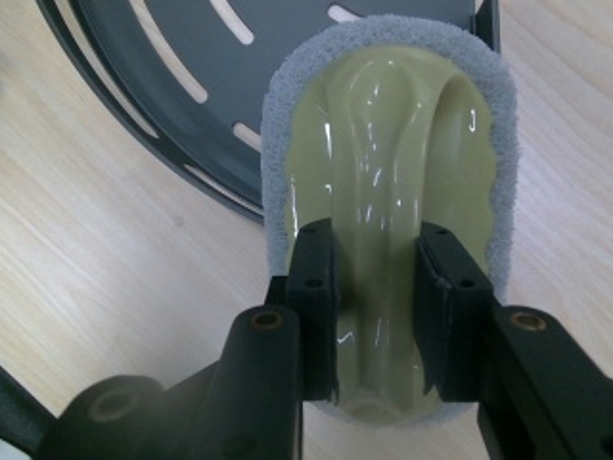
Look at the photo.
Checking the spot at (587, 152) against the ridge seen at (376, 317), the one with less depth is the ridge seen at (376, 317).
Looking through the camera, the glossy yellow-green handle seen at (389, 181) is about 10 cm away.
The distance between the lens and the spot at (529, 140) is 21 cm.
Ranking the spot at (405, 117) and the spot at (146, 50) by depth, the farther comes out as the spot at (146, 50).
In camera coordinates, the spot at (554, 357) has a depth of 6 cm.
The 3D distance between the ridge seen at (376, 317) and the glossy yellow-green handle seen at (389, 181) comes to 3 cm.
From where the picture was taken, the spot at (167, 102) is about 24 cm away.
